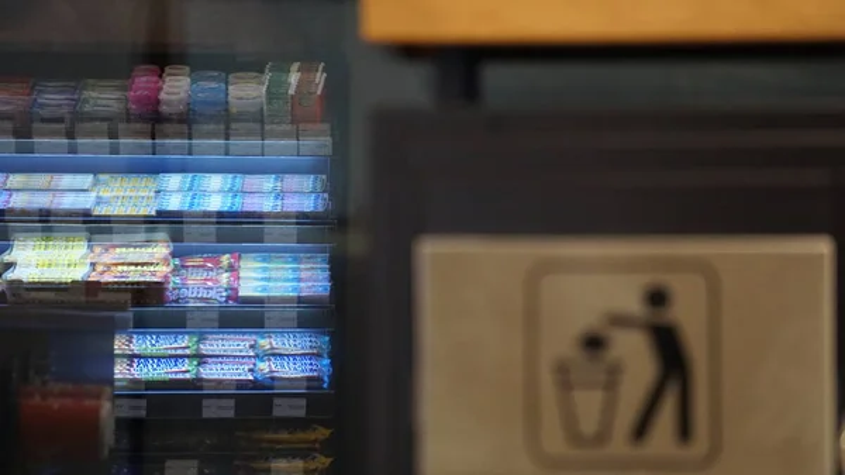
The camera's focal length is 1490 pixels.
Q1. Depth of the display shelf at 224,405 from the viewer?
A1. 2893 millimetres

